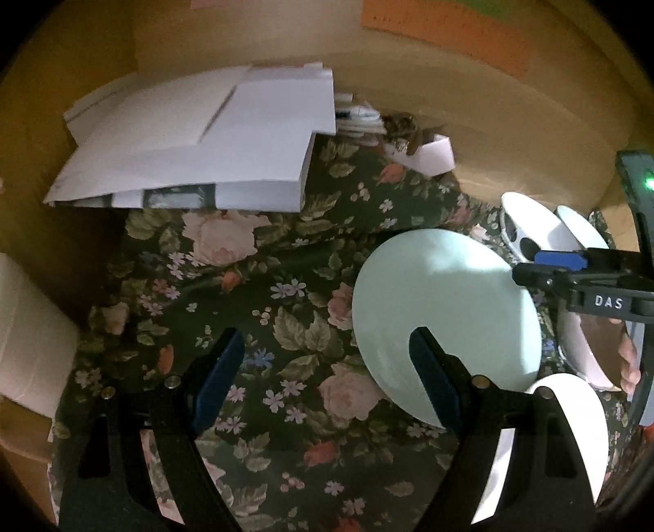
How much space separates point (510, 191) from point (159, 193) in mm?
400

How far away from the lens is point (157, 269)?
0.174m

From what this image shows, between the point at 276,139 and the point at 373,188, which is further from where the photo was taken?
the point at 373,188

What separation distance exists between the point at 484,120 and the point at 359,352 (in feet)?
0.978

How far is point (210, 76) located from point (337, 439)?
0.279 metres

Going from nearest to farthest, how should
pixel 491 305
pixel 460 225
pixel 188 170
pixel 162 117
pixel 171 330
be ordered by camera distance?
pixel 188 170, pixel 162 117, pixel 171 330, pixel 491 305, pixel 460 225

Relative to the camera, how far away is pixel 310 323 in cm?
18.4

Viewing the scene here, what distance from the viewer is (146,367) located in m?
0.147

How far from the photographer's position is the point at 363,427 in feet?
0.453

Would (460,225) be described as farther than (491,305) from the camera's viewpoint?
Yes

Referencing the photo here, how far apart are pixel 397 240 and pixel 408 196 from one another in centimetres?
4.9

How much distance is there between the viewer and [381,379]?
0.148 metres

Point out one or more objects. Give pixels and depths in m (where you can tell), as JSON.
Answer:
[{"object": "white dish", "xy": [590, 429]}, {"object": "flowery cloth", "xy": [245, 287], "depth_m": 0.199}, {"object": "white roll", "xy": [29, 336]}, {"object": "green plate", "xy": [442, 295], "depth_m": 0.208}]

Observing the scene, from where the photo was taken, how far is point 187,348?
0.161 m

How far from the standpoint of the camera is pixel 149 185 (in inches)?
3.51

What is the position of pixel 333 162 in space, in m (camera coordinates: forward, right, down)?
(0.152, 0.005, -0.065)

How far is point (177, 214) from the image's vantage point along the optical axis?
0.469 ft

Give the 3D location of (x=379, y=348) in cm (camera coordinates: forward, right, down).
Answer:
(16.7, 3.7, 6.0)
